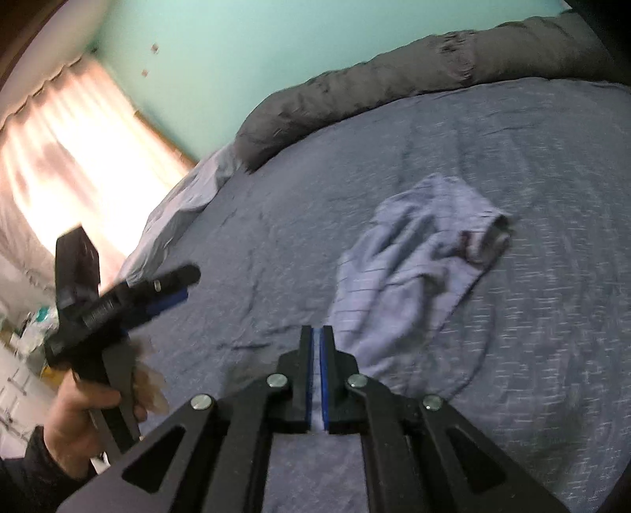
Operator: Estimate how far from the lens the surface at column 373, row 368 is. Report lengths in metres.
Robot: 0.205 metres
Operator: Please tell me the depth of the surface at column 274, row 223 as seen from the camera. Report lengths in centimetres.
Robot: 51.4 centimetres
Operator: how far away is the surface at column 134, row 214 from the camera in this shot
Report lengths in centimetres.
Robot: 139.3 centimetres
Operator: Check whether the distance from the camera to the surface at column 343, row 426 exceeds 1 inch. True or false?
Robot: true
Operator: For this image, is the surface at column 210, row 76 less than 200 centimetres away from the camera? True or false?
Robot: true
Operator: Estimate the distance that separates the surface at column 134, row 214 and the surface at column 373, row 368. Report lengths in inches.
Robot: 74.7 inches
